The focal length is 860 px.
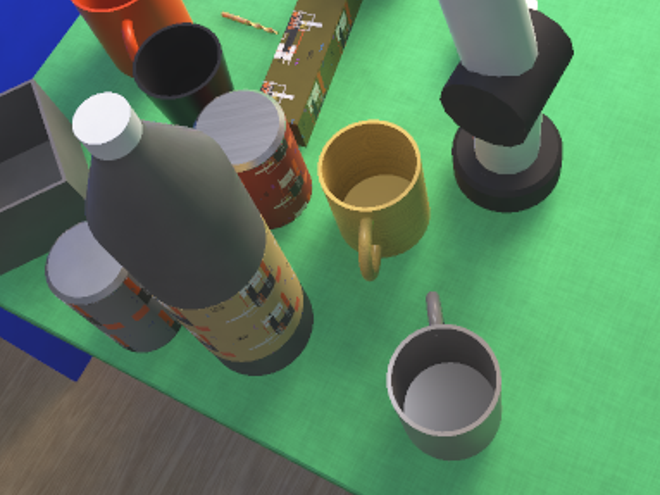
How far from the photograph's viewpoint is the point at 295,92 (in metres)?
0.742

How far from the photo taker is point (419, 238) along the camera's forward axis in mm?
705

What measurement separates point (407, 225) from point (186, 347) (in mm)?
205

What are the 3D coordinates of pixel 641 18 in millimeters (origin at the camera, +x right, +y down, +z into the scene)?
(277, -204, 754)

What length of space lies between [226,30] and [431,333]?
400 millimetres

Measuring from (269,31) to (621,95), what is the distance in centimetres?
32.9

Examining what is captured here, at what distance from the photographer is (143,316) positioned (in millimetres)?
654

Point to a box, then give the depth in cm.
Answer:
[316,37], 76.3 cm

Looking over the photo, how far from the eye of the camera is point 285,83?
2.454 feet

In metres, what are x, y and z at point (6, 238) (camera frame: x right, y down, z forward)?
(-0.271, -0.007, 0.726)

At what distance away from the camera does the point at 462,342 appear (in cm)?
60.4

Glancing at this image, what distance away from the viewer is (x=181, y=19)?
2.625 feet

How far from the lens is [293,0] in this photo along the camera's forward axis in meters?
0.834

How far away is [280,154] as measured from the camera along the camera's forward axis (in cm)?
64.9

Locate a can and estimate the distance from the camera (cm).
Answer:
(105, 292), 60.3 cm

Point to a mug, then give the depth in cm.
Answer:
[374, 180], 73.3 cm
